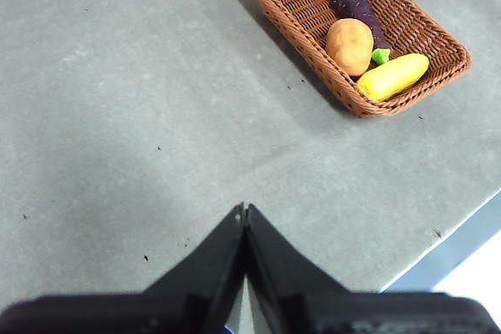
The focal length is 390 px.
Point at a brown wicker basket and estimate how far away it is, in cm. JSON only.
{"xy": [307, 3], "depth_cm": 59.2}
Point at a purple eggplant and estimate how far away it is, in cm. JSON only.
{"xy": [355, 6], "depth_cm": 54.9}
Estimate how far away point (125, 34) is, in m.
0.523
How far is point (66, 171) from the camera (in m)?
0.411
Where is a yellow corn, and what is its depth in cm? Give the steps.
Location: (391, 77)
Opposite edges: (387, 61), (401, 90)
Apparent size = sqrt((401 - 387)^2 + (90 - 61)^2) = 32 px
Real size: about 4.1 cm
Depth = focal length * real size / apparent size = 390 * 4.1 / 32 = 50.0 cm
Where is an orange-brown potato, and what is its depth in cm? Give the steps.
Location: (349, 46)
Opposite edges: (326, 43), (373, 50)
Apparent size = sqrt((373 - 326)^2 + (50 - 43)^2) = 48 px
Real size: about 5.8 cm
Depth = focal length * real size / apparent size = 390 * 5.8 / 48 = 47.1 cm
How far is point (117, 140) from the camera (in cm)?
43.9
